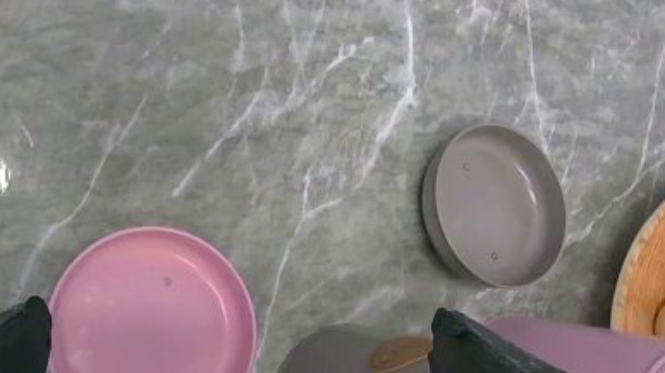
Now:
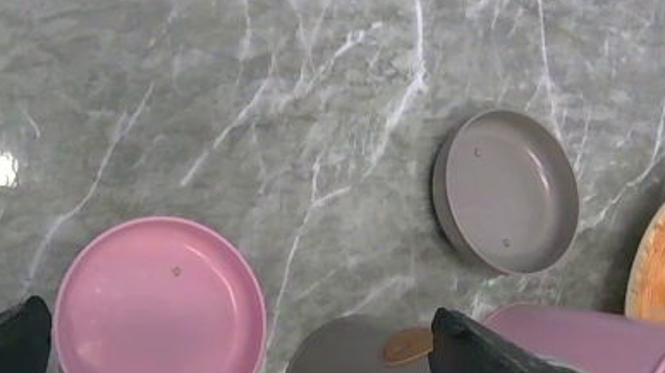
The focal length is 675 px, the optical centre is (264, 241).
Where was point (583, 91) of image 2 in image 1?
[570, 107]
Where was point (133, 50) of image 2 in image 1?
[127, 62]
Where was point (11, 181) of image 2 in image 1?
[3, 190]
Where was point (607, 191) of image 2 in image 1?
[593, 206]
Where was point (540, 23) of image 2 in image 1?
[528, 40]
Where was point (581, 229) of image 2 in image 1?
[568, 243]
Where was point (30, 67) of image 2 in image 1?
[24, 77]
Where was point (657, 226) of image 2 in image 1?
[642, 240]
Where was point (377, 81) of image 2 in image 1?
[368, 95]
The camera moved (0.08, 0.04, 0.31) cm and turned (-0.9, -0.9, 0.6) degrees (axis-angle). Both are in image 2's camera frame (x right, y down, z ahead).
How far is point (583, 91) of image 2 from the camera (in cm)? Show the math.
Same point in image 1: (570, 107)
Lens distortion: small
Corrected for the turn = (570, 107) rotated by (0.9, 0.9, -0.6) degrees = (582, 92)
Disparity in x = 582 − 583 = -1 px, too small to triangulate
Depth by eye ≈ 50.0 cm
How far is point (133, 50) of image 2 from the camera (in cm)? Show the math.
Same point in image 1: (127, 62)
Lens distortion: small
Corrected for the turn = (127, 62) rotated by (0.9, 0.9, -0.6) degrees = (136, 53)
Disparity in x = 136 − 133 = 3 px, too small to triangulate
Depth by eye ≈ 36.7 cm
